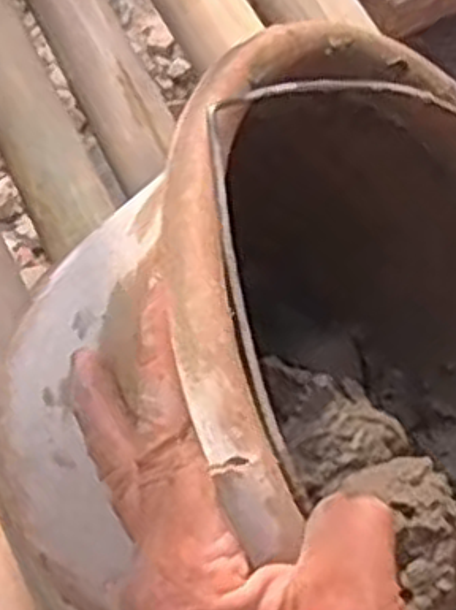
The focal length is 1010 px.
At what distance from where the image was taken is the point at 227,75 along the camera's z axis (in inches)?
13.40

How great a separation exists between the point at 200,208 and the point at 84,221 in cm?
29.9

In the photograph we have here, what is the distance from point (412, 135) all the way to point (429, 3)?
6.986 ft

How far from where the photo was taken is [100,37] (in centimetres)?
65.4

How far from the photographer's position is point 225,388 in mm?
300

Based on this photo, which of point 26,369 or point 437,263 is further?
point 437,263

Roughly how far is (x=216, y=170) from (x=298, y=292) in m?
0.213

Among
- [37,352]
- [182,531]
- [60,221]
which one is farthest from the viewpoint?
[60,221]

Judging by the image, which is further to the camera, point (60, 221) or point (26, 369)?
point (60, 221)

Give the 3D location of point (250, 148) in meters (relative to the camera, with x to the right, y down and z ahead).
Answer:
(0.011, -0.073, 0.469)

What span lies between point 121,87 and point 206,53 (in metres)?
0.064

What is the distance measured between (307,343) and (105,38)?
257 millimetres

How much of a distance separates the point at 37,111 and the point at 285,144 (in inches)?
8.83

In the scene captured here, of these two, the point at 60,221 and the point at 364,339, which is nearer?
the point at 364,339

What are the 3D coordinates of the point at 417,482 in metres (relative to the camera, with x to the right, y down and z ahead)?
(0.072, 0.067, 0.403)

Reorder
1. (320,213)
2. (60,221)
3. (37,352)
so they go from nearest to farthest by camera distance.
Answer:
(37,352)
(320,213)
(60,221)

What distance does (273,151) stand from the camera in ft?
1.534

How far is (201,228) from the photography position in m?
0.311

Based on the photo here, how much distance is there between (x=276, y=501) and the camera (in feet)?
0.989

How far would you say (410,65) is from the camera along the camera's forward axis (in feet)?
1.365

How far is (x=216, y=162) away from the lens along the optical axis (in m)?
0.320

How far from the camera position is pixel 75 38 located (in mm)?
655

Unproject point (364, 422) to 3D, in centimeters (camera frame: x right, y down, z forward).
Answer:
(5.5, 4.7, 42.0)
